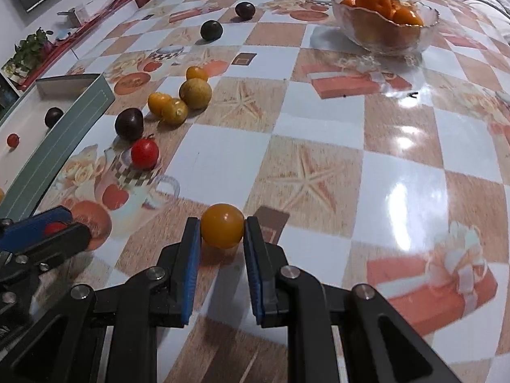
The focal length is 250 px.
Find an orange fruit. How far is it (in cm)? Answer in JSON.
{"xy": [223, 222], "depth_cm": 11.5}
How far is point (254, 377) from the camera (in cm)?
9.0
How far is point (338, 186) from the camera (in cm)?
13.9
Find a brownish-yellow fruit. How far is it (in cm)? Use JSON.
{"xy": [196, 93], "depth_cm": 19.5}
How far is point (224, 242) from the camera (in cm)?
11.5
